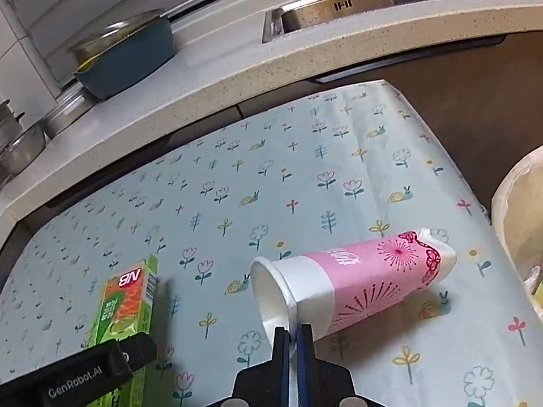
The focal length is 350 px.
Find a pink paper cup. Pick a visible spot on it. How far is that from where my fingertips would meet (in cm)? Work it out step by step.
Where the fingertips would meet: at (296, 349), depth ~ 12.9 cm
Pink paper cup: at (330, 289), depth ~ 13.6 cm
Ahead = object depth - fingertip depth = 13.6 - 12.9 = 0.7 cm
Right of the fingertips ~ 1.3 cm
Down from the fingertips ~ -2.2 cm
Total distance = sqrt(ahead**2 + right**2 + down**2) = sqrt(0.7**2 + 1.3**2 + (-2.2)**2) = 2.6 cm
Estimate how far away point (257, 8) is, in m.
0.78
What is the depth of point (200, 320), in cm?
24.2
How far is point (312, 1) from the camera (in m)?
0.72
